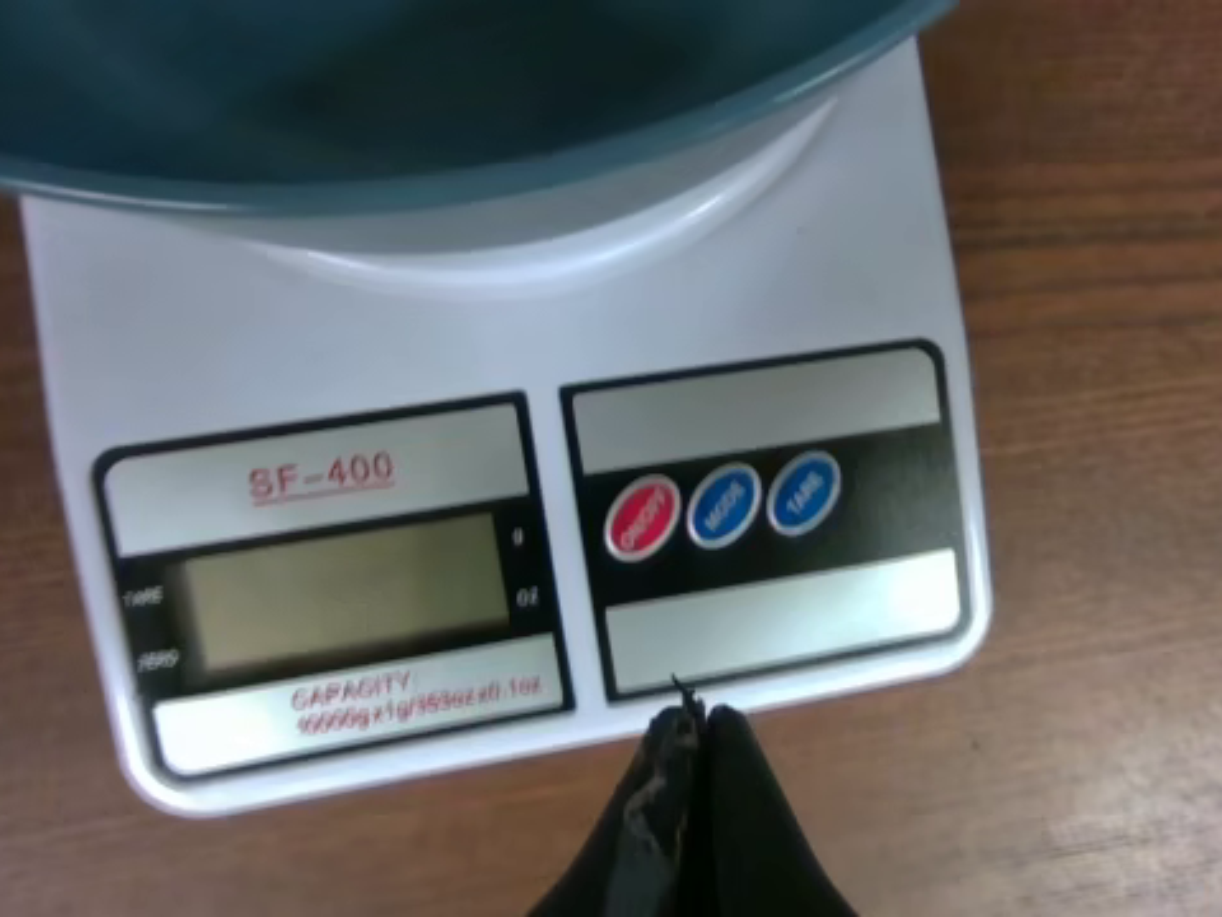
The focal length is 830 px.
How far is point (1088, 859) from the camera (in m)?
0.172
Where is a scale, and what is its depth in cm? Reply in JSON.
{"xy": [502, 487], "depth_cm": 14.0}
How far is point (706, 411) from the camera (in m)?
0.144
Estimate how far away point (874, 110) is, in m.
0.150
